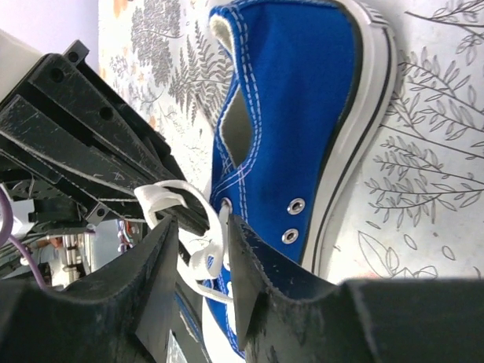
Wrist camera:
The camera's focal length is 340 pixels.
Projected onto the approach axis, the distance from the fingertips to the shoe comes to 3.8 centimeters.
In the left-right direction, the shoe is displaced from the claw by 4.1 centimeters right.
